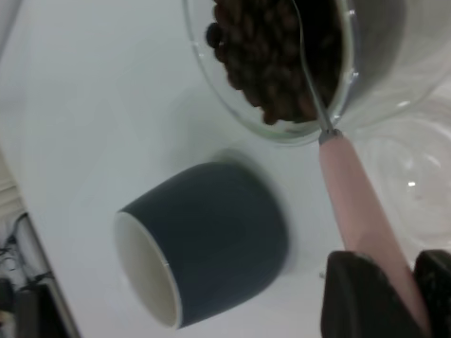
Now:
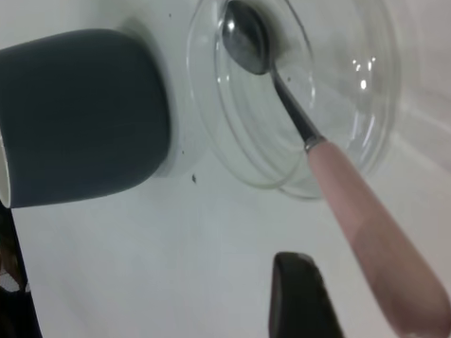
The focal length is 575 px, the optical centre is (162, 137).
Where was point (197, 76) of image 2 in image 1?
[315, 194]
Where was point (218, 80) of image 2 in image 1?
hidden
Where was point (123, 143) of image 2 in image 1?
[258, 259]
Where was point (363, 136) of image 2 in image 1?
out of view
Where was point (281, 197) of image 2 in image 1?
hidden
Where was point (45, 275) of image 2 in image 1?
out of view
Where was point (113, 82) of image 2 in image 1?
[239, 211]
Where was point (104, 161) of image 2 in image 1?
[246, 278]
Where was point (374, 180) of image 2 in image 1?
out of view
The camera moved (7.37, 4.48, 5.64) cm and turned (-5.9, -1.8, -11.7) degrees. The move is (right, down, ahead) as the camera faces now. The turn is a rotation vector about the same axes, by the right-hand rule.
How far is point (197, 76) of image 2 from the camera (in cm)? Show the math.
In image 1: (315, 194)
Lens distortion: small
With the camera's turn undone = (315, 194) rotated by (5.9, 1.8, 11.7) degrees = (324, 167)
Parallax in x = 324 − 197 = 127 px
Pixels from centre = 324 − 162 = 162 px
Depth = (focal length × move right − pixels from centre × move ahead) ÷ parallax = (575 × 7.37 − 162 × 5.64) ÷ 127 = (4237.75 − 913.68) ÷ 127 = 3324.07 ÷ 127 = 26.2 cm
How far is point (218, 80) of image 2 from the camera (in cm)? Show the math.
In image 1: hidden, so can't triangulate
Depth by eye ≈ 24.9 cm
